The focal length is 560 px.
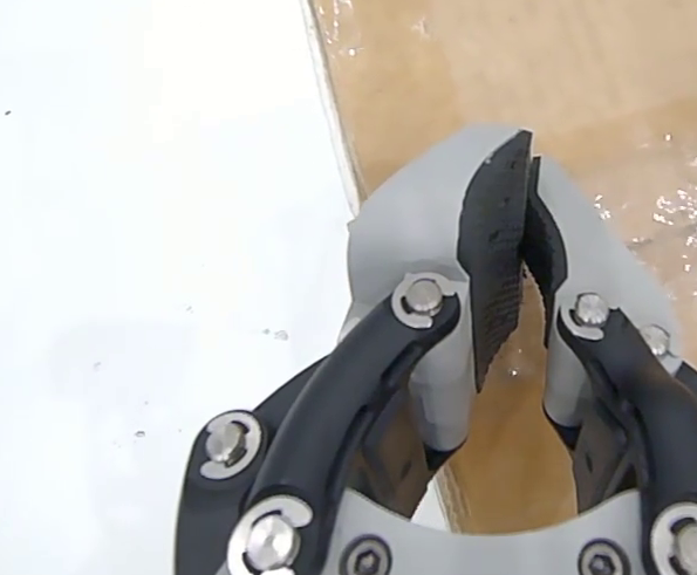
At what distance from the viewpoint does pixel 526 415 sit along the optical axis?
0.428 feet

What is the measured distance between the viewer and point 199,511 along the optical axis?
0.247 feet

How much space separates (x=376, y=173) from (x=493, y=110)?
0.112 feet

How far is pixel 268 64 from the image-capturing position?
0.31 meters

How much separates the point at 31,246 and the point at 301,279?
14.8 cm

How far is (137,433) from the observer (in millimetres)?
320

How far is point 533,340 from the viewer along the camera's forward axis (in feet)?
0.43

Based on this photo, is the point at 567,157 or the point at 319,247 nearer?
the point at 567,157

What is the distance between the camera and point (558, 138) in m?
0.13

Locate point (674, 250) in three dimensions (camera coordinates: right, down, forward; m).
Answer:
(0.081, -0.008, 0.128)

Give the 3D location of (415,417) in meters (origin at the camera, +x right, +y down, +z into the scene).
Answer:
(0.011, 0.020, 0.092)

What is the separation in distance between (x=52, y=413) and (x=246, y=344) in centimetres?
10.4

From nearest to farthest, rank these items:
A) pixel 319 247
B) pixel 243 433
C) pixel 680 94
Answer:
pixel 243 433, pixel 680 94, pixel 319 247

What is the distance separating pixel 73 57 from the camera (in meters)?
0.34

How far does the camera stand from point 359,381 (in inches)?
3.22

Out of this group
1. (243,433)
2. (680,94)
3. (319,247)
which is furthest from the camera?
(319,247)

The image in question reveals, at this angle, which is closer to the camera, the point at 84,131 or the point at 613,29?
the point at 613,29

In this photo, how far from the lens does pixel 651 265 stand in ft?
0.42

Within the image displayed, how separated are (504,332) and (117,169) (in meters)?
0.27

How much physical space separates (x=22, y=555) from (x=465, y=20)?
0.33 meters

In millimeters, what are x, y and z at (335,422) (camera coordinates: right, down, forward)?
(-1, 17, 77)

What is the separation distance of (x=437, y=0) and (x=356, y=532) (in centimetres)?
12.6
